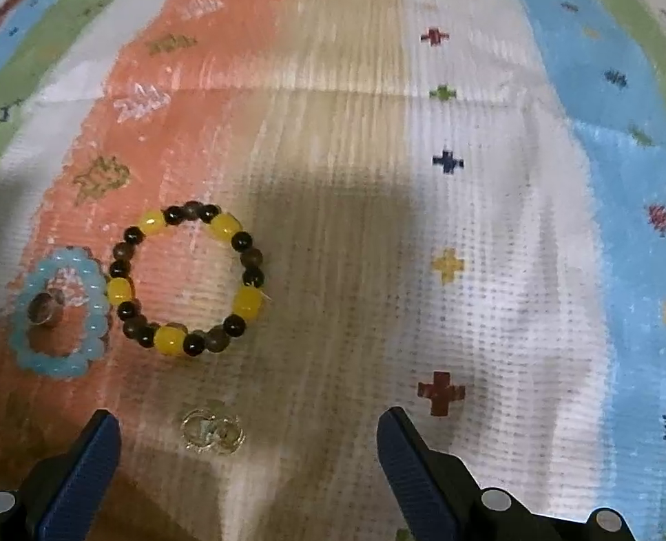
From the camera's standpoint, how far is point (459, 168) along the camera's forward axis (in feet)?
0.68

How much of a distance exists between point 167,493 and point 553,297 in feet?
0.61

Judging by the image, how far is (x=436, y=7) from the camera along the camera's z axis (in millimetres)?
280

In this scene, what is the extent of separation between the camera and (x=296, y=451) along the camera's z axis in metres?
0.15

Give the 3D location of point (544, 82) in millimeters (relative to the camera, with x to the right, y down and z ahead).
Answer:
(144, -125, 236)

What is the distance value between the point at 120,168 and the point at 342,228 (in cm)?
13.3

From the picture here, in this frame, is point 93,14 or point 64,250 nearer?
point 64,250

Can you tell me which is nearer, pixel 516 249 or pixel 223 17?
pixel 516 249

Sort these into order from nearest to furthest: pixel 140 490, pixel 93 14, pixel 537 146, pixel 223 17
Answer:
pixel 140 490 < pixel 537 146 < pixel 223 17 < pixel 93 14

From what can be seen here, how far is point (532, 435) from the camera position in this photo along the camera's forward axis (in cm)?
14.7

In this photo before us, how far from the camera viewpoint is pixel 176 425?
15.7 cm

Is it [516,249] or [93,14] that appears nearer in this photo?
[516,249]

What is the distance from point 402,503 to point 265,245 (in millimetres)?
131

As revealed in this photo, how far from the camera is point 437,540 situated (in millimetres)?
73

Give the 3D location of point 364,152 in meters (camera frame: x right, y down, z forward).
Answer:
(0.018, -0.061, 0.214)

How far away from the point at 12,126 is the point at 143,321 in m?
0.23

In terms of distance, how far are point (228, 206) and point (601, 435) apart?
0.669 feet

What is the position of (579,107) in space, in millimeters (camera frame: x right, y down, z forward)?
(163, -107, 226)

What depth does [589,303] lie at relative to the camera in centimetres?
17.2

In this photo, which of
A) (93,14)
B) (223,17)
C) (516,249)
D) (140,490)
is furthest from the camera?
(93,14)

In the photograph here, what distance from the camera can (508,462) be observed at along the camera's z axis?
14.3 cm

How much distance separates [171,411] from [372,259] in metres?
0.11

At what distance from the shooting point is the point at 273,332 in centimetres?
17.4
